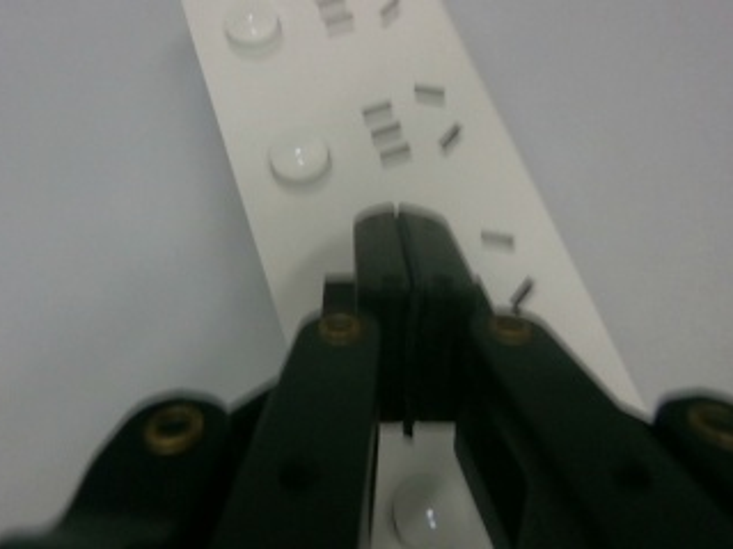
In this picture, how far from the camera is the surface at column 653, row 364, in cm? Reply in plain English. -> Its depth is about 13.8 cm.
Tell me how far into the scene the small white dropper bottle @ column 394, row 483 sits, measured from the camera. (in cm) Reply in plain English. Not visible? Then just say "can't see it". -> can't see it
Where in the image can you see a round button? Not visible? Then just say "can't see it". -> column 298, row 158
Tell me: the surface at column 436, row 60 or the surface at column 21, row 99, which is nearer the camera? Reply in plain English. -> The surface at column 436, row 60 is closer.
